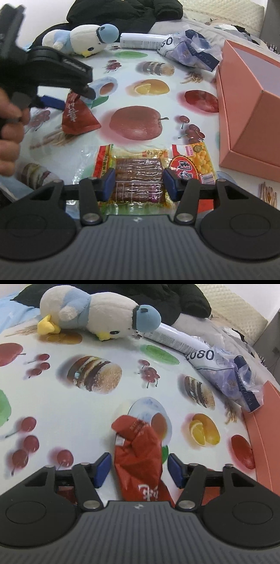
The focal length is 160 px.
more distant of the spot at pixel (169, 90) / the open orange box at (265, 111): The spot at pixel (169, 90).
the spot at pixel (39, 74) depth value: 15 cm.
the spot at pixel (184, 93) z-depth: 32 cm.
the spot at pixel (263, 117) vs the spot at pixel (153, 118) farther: The spot at pixel (153, 118).
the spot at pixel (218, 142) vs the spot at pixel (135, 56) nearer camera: The spot at pixel (218, 142).
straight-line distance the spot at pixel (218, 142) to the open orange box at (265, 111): 11 cm.
